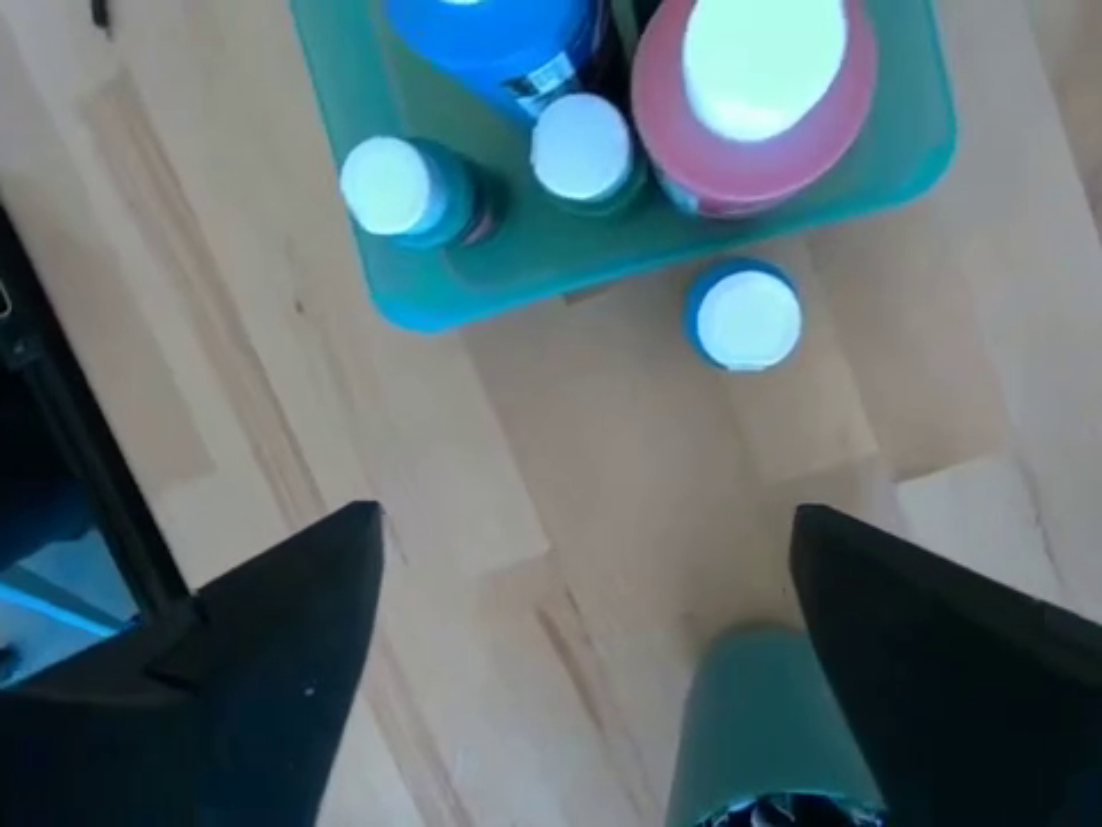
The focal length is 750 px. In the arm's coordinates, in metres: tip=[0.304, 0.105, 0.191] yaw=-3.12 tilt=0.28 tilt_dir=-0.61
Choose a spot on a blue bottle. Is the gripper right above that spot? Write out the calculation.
Blue bottle: at (524, 49)
Spot straight below the gripper: (666, 360)
Gap right in the image: about -0.028 m
Gap up in the image: about 0.085 m
Image right, in the arm's axes = (cos(yaw), sin(yaw)) = (cos(-3.12), sin(-3.12)) = (-1.000, -0.022)
Image up, in the arm's axes = (-sin(yaw), cos(yaw)) = (0.022, -1.000)
Move = gap right * image right + gap up * image up = -0.028 * (-1.000, -0.022) + 0.085 * (0.022, -1.000) = (0.030, -0.084) m
Target = tip + move = (0.304, 0.105) + (0.030, -0.084) = (0.334, 0.021) m
Distance to move = sqrt(0.030^2 + (-0.084)^2) = 0.089 m
Lined up (within 0.02 m)? 0.089 >= 0.02, so no
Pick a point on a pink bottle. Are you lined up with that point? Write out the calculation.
Pink bottle: at (744, 134)
Spot straight below the gripper: (666, 360)
Gap right in the image: about 0.019 m
Gap up in the image: about 0.063 m
Image right, in the arm's axes = (cos(yaw), sin(yaw)) = (cos(-3.12), sin(-3.12)) = (-1.000, -0.022)
Image up, in the arm's axes = (-sin(yaw), cos(yaw)) = (0.022, -1.000)
Move = gap right * image right + gap up * image up = 0.019 * (-1.000, -0.022) + 0.063 * (0.022, -1.000) = (-0.018, -0.063) m
Target = tip + move = (0.304, 0.105) + (-0.018, -0.063) = (0.286, 0.042) m
Distance to move = sqrt((-0.018)^2 + (-0.063)^2) = 0.066 m
Lined up (within 0.02 m)? 0.066 >= 0.02, so no
